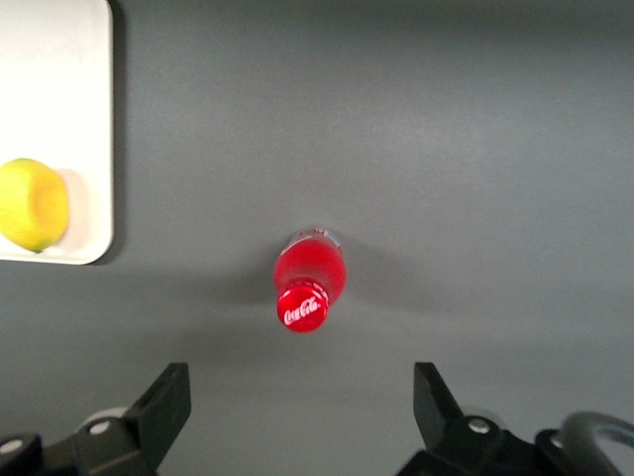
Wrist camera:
The point at [74, 312] lies at roughly 379 millimetres from the camera.
The camera is separated from the point at [368, 182] by 363 millimetres.
Measured from the camera, the point at [312, 33] is 348 millimetres away.
By my estimate, the point at [116, 351] is 384 millimetres from the camera.
Between the point at [470, 441] and the point at [210, 401], the object deeper in the scene is the point at [210, 401].
